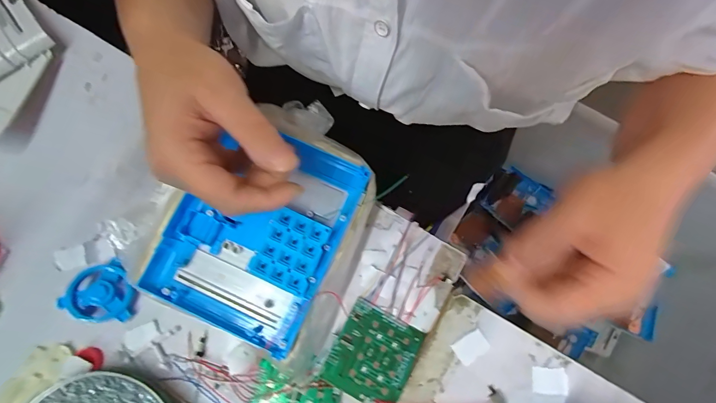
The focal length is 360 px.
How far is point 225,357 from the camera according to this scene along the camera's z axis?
311mm

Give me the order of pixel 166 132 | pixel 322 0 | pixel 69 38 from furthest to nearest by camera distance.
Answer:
pixel 69 38 → pixel 322 0 → pixel 166 132

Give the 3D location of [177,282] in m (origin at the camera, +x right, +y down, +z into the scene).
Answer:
(-0.148, 0.067, 0.296)

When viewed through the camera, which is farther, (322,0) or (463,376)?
(463,376)

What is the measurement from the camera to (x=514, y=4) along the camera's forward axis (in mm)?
209

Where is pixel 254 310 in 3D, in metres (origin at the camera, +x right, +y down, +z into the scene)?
(-0.085, 0.090, 0.297)

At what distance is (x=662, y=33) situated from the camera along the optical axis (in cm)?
21.0

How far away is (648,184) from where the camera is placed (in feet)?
0.66

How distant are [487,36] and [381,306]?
228mm

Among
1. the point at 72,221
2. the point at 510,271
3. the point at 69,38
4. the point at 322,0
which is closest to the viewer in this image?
the point at 510,271

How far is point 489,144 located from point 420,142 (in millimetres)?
82

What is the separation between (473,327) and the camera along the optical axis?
30.8 centimetres

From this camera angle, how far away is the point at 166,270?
0.29 m

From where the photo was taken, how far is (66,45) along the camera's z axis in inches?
14.52

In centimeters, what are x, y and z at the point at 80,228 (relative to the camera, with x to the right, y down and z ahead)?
(-25.8, 2.5, 33.5)

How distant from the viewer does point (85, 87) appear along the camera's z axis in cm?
36.3

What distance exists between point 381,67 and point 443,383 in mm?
259

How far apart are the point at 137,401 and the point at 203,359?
0.06 metres

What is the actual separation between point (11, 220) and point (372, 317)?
0.35 m

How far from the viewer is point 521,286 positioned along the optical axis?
213 millimetres

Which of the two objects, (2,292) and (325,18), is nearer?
(325,18)

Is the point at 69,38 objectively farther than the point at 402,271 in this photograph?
Yes

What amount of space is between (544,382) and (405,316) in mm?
127
